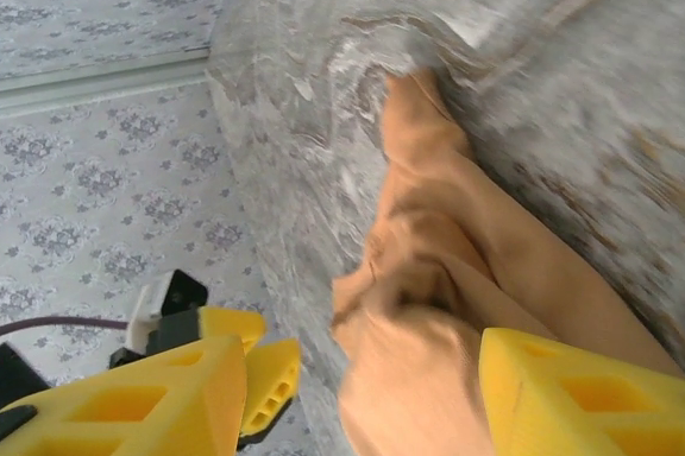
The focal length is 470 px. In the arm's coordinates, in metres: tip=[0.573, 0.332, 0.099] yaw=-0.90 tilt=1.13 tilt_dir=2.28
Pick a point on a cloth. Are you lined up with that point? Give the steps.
Cloth: pixel (451, 285)
Going straight down, the gripper lands at: (607, 254)
Gap right in the picture ≈ -0.021 m
Gap up in the picture ≈ -0.013 m
Picture right, in the arm's axes = (cos(yaw), sin(yaw)) = (cos(-0.90), sin(-0.90)) = (0.622, -0.783)
Picture up, in the arm's axes = (-sin(yaw), cos(yaw)) = (0.783, 0.622)
Move = gap right × picture right + gap up × picture up = -0.021 × (0.622, -0.783) + (-0.013) × (0.783, 0.622) = (-0.023, 0.008) m
Target = tip + move = (0.573, 0.332) + (-0.023, 0.008) = (0.550, 0.340) m
Length of the move = √((-0.023)² + 0.008²) = 0.024 m
Lined up (within 0.02 m)? 0.024 ≥ 0.02, so no
